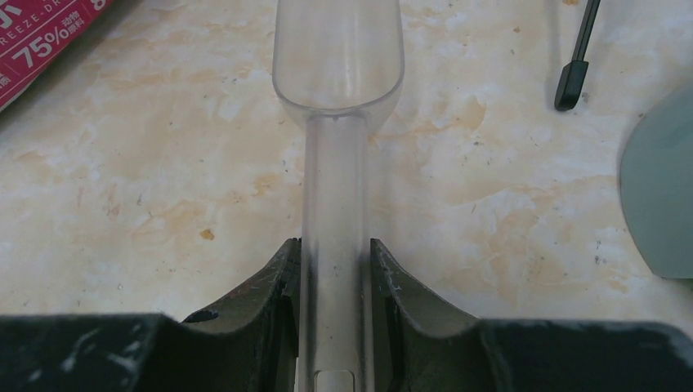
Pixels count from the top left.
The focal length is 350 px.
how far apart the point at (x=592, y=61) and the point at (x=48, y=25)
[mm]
Around 303 mm, point to point.
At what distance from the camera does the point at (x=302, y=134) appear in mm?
I'd estimate 194 mm.
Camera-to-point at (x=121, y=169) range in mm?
Close to 203 mm.
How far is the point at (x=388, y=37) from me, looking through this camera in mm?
195 mm, roughly.
